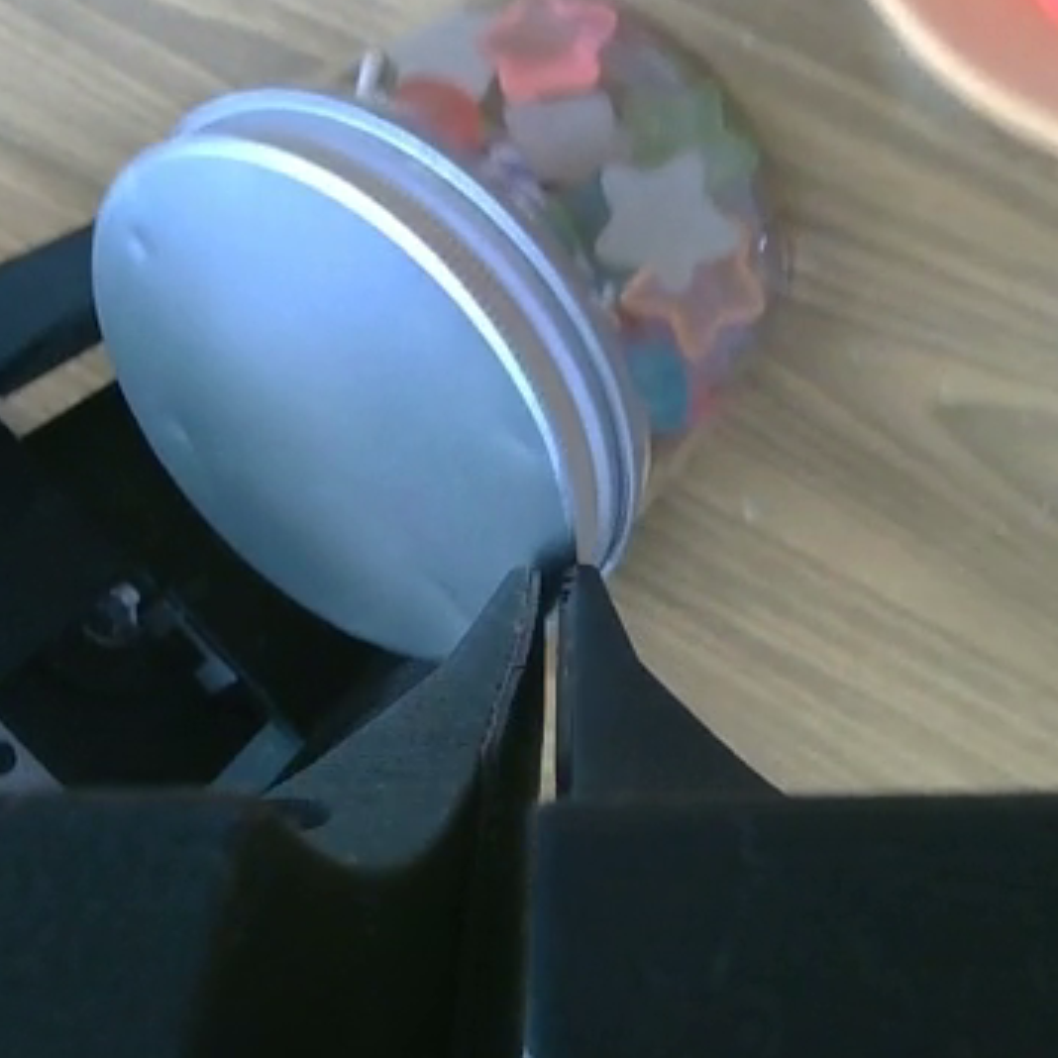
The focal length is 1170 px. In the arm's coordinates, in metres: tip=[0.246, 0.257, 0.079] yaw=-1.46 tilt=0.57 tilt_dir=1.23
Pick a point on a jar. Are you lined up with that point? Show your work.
Jar: at (423, 307)
Where the gripper would land: (762, 344)
Error right in the picture ≈ -0.016 m
Error up in the picture ≈ 0.036 m
Picture right, in the arm's axes = (cos(yaw), sin(yaw)) = (cos(-1.46), sin(-1.46)) = (0.111, -0.994)
Picture up, in the arm's axes = (-sin(yaw), cos(yaw)) = (0.994, 0.111)
Move = error right · picture right + error up · picture up = -0.016 · (0.111, -0.994) + 0.036 · (0.994, 0.111) = (0.034, 0.020) m
Goal = tip + move = (0.246, 0.257) + (0.034, 0.020) = (0.280, 0.277) m
Length of the move = √(0.034² + 0.020²) = 0.039 m
Lined up (within 0.02 m)? 0.039 ≥ 0.02, so no
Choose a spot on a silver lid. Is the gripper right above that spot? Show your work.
Silver lid: at (364, 370)
Where the gripper would land: (762, 344)
Error right in the picture ≈ -0.027 m
Error up in the picture ≈ 0.024 m, ignoring height (the point only appears below the landing spot because of the viewpoint)
Picture right, in the arm's axes = (cos(yaw), sin(yaw)) = (cos(-1.46), sin(-1.46)) = (0.111, -0.994)
Picture up, in the arm's axes = (-sin(yaw), cos(yaw)) = (0.994, 0.111)
Move = error right · picture right + error up · picture up = -0.027 · (0.111, -0.994) + 0.024 · (0.994, 0.111) = (0.021, 0.030) m
Goal = tip + move = (0.246, 0.257) + (0.021, 0.030) = (0.267, 0.287) m
Length of the move = √(0.021² + 0.030²) = 0.037 m
Lined up (within 0.02 m)? 0.037 ≥ 0.02, so no
